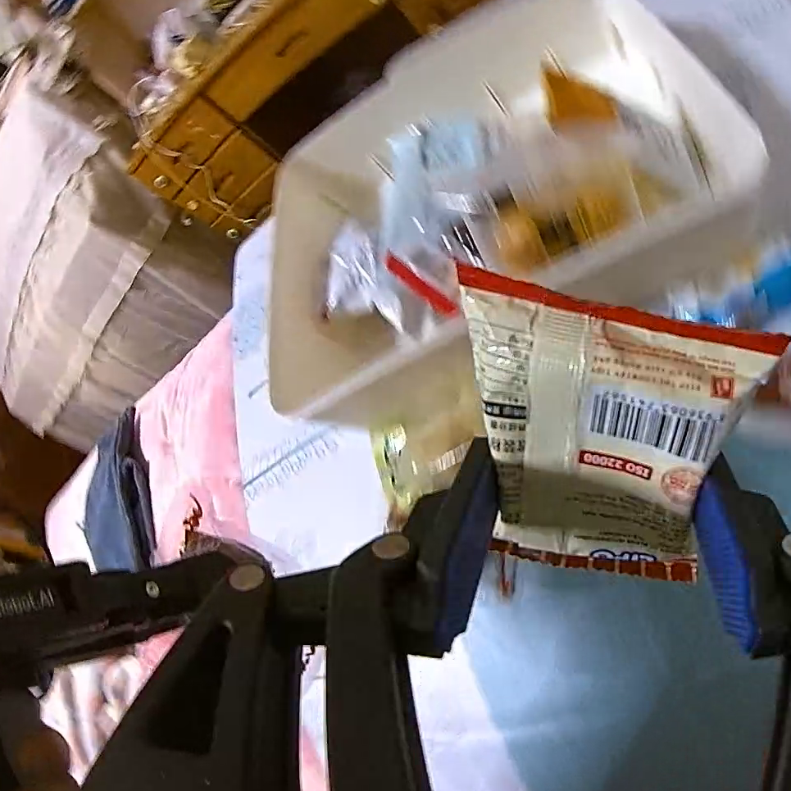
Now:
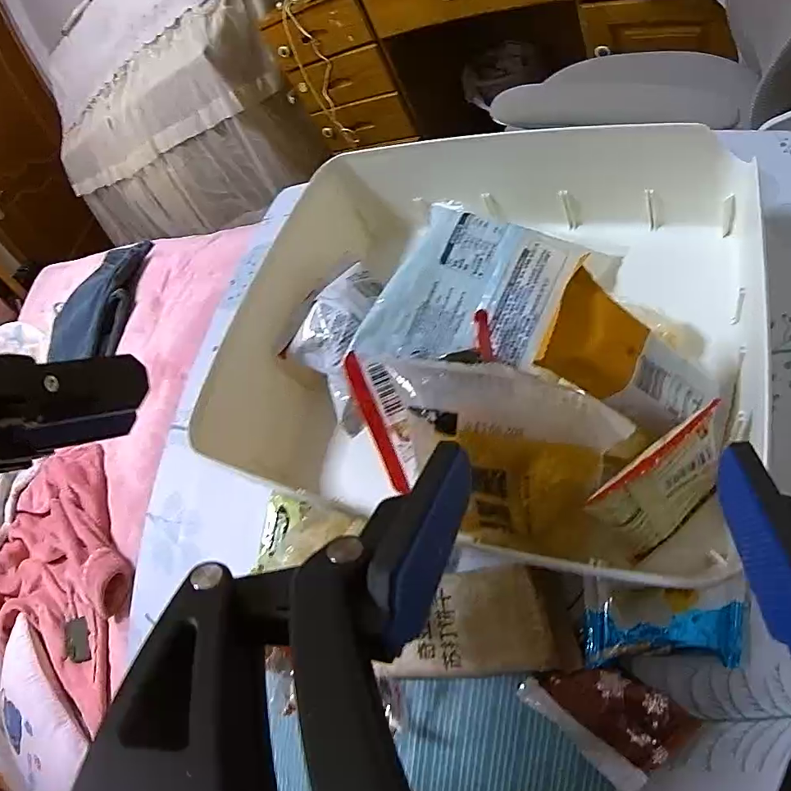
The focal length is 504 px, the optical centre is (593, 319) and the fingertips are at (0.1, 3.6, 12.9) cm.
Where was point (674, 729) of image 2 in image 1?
out of view
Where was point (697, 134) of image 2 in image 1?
out of view
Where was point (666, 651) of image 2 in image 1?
[768, 306]
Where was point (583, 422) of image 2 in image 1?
[605, 143]
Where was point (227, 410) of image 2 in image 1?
[298, 373]
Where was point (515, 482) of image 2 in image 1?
[574, 214]
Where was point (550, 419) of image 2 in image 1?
[581, 151]
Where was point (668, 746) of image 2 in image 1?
out of view
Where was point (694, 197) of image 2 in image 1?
[584, 39]
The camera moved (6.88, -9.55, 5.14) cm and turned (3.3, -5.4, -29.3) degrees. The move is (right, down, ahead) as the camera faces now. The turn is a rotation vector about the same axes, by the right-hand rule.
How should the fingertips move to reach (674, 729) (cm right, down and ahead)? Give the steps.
Match in image 1: out of view, so can't triangulate
Depth by eye ≈ 17.8 cm
Right of the camera ≈ 3.8 cm
Down from the camera ≈ 19.5 cm
Offset = (right, down, depth) - fingertips = (3.8, 19.5, 17.8) - (0.1, 3.6, 12.9) = (3.7, 15.9, 4.9) cm
Would the fingertips close on that exact spot? no
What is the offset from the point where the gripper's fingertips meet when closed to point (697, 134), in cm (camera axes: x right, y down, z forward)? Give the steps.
Match in image 1: out of view, so can't triangulate
Depth by eye ≈ 28.8 cm
Right of the camera ≈ 6.3 cm
Down from the camera ≈ -11.2 cm
Offset = (right, down, depth) - fingertips = (6.3, -11.2, 28.8) - (0.1, 3.6, 12.9) = (6.2, -14.8, 15.9) cm
Would the fingertips close on that exact spot? no
